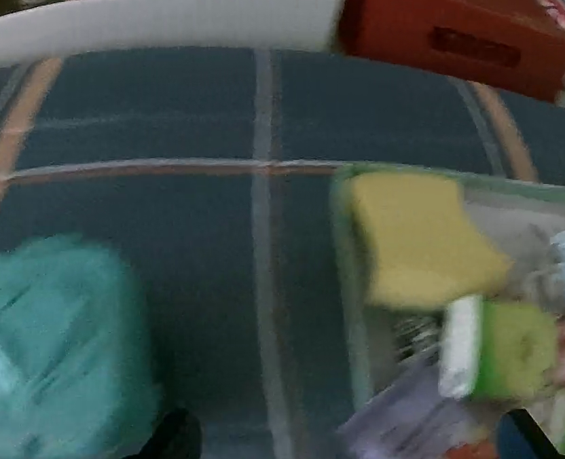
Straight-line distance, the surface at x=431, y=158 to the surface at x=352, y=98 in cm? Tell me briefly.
Approximately 8.6 centimeters.

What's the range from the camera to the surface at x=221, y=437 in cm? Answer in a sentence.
The surface at x=221, y=437 sits about 18.5 centimeters away.

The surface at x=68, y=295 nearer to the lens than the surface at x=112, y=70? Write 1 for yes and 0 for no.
1

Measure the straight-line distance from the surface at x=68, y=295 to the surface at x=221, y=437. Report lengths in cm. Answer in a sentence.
The distance is about 10.6 centimeters.

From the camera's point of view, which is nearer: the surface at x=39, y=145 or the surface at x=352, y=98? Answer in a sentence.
Pretty sure it's the surface at x=39, y=145.

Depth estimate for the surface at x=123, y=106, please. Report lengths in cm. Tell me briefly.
Depth: 30.2 centimeters.

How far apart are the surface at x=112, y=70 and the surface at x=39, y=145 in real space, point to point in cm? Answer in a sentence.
My estimate is 9.7 centimeters.

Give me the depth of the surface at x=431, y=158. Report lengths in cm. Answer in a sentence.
I'd estimate 31.3 centimeters.

